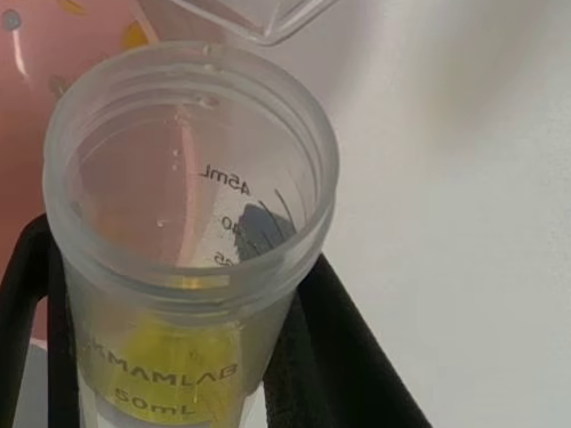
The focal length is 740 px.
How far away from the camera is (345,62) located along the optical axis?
232 millimetres

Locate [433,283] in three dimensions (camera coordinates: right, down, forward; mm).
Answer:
(46, 23, 258)

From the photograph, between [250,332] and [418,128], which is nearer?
[250,332]

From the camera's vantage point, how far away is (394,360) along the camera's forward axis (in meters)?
0.28

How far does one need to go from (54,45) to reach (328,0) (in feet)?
0.55

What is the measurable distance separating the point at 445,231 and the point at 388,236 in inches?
0.70

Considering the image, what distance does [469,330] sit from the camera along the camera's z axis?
0.26 m

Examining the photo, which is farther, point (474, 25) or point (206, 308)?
point (474, 25)

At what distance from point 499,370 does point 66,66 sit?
0.595 feet

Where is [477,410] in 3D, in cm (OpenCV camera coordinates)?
(6.5, 6.9, 27.7)

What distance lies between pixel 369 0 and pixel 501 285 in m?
0.10

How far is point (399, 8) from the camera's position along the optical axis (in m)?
0.22

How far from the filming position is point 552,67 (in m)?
0.21

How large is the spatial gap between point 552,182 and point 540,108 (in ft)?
0.07

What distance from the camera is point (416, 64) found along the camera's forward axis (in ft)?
0.74

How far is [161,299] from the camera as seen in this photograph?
9.1cm

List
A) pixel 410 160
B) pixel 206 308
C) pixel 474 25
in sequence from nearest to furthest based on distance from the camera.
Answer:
1. pixel 206 308
2. pixel 474 25
3. pixel 410 160

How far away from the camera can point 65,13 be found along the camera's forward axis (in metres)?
0.25

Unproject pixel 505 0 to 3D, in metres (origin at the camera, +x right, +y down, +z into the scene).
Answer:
(0.053, -0.054, 0.209)

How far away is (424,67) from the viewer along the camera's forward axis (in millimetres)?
225

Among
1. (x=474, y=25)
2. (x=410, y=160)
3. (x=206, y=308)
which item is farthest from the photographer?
(x=410, y=160)

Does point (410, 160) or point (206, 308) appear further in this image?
point (410, 160)

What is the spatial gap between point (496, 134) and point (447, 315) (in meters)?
0.07
